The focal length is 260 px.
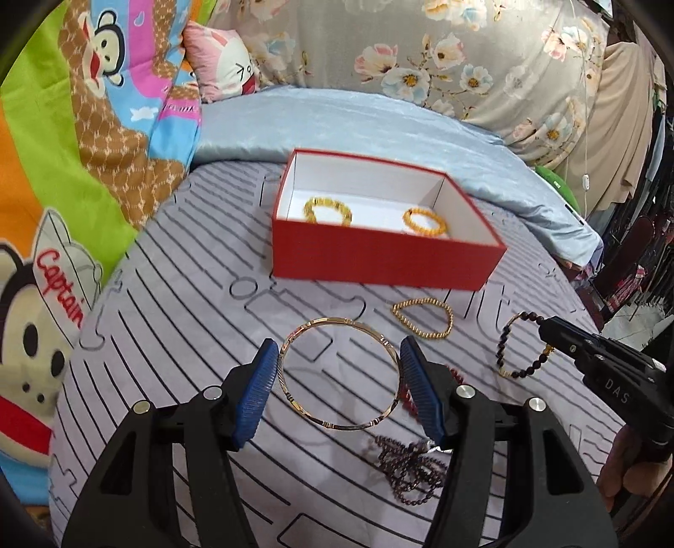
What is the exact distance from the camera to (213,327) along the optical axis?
0.618ft

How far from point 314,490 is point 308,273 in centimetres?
17.8

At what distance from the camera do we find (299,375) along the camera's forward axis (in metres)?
0.177

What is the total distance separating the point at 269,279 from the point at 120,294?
0.154 m

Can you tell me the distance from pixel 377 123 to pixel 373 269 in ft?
1.954

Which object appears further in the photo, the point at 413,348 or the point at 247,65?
the point at 247,65

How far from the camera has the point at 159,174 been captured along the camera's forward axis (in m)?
0.332

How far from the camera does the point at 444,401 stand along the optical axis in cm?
7.1

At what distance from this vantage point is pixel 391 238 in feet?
0.680

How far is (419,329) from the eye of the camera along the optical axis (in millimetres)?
221

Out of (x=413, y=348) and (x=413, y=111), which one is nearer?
(x=413, y=348)

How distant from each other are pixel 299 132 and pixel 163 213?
316 millimetres

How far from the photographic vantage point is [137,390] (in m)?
0.134

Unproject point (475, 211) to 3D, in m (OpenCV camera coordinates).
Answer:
(0.170, -0.077, 0.280)

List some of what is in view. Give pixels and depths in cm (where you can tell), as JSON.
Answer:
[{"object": "thin gold bangle", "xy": [295, 401]}, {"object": "open red box", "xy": [379, 253], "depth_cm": 21.9}, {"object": "pink pillow", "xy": [223, 72], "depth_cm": 62.7}, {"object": "cartoon blanket", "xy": [63, 148]}]

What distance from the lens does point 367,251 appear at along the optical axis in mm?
217

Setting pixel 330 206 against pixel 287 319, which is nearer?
pixel 287 319

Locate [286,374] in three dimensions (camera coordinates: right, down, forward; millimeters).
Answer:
(-37, 73, 176)
